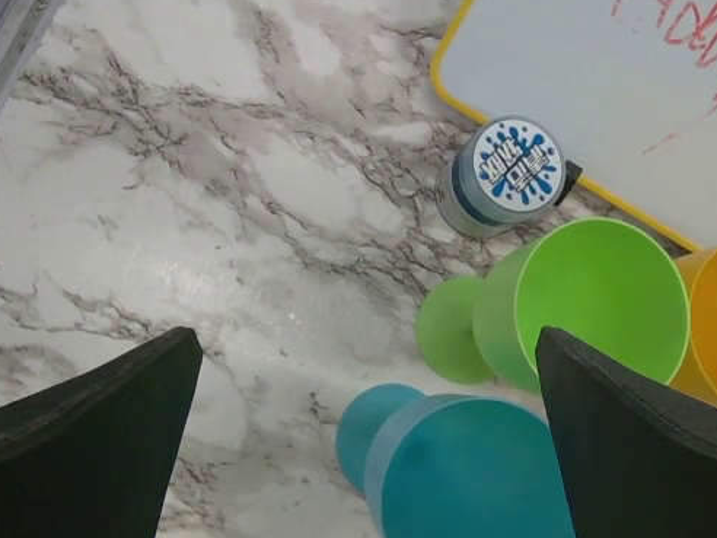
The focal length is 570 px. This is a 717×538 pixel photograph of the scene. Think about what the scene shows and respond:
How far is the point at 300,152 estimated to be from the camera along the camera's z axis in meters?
0.397

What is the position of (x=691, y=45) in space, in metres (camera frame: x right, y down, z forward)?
(0.203, -0.136, 0.334)

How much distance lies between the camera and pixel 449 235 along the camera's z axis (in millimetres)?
405

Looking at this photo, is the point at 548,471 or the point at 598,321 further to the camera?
the point at 598,321

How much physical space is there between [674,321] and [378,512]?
0.154 m

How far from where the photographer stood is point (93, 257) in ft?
1.199

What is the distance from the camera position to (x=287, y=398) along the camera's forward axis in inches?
14.61

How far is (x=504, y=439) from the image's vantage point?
0.256 m

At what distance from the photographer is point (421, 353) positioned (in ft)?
1.273

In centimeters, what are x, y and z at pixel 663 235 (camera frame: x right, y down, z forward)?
(22.6, -2.5, 40.7)

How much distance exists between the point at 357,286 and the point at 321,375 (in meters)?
0.064

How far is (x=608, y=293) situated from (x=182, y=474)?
270mm

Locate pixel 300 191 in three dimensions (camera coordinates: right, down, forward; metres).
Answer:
(-0.039, -0.053, 0.393)

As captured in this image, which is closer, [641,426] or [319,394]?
[641,426]

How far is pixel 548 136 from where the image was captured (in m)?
0.351

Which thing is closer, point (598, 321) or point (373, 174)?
point (598, 321)

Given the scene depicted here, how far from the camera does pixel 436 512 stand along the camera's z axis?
0.946ft

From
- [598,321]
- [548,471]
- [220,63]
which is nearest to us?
[548,471]

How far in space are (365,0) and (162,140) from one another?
18.0 cm

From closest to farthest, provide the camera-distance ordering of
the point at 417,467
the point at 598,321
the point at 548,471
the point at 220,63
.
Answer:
the point at 548,471 → the point at 598,321 → the point at 417,467 → the point at 220,63

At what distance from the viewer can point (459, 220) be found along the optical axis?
38.6 cm

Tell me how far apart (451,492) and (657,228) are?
24.6 centimetres

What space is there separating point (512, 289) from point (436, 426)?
0.114 meters
